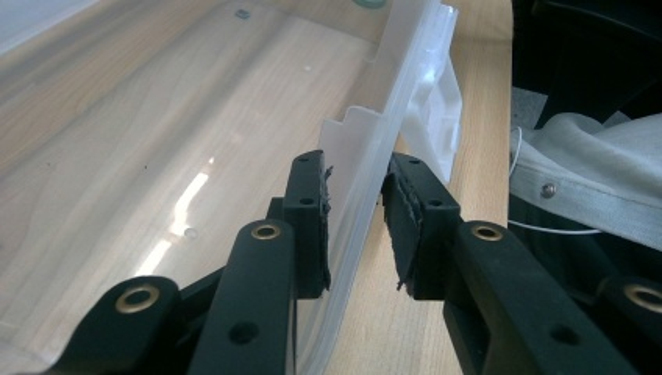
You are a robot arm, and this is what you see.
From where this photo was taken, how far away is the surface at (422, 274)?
roughly 3.3 inches
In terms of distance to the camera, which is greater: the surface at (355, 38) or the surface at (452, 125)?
the surface at (355, 38)
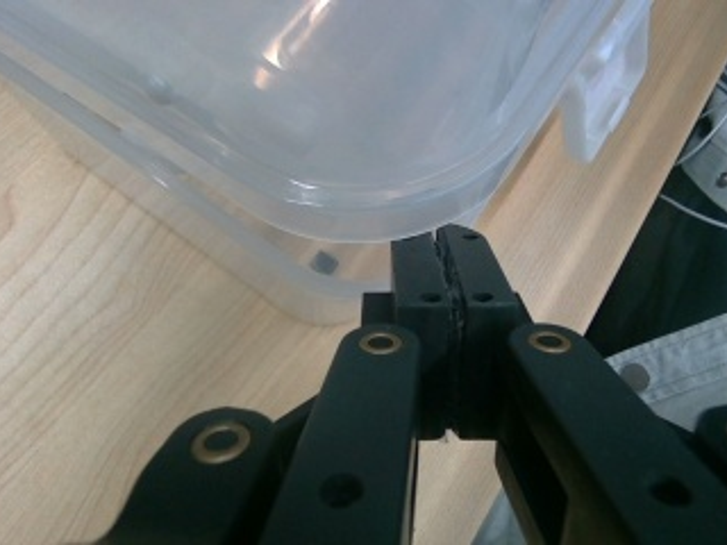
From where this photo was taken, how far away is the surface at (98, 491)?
roughly 8.0 inches
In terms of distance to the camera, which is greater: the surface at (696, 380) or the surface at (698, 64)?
the surface at (698, 64)
